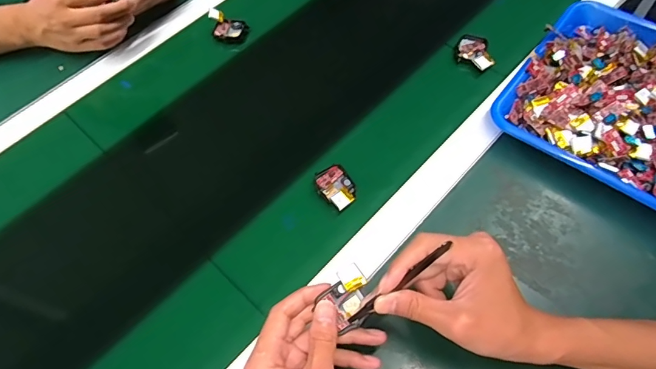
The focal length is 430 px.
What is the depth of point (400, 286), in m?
0.33
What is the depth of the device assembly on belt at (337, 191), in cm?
47.3
